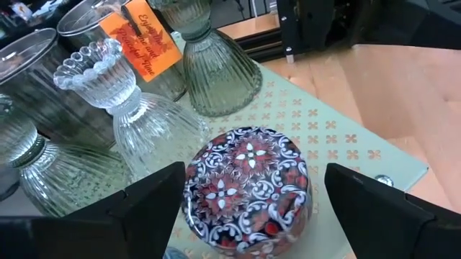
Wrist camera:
Tell me how the hand must move, in its own frame, to be at the green slab at column 328, row 133. (Unit: millimeters)
51 millimetres to the right, then 3 millimetres up, then 44 millimetres forward.
How far left or right should I steer the arm to line up with the mosaic holder at column 248, row 188 in millimeters?
4 millimetres to the left.
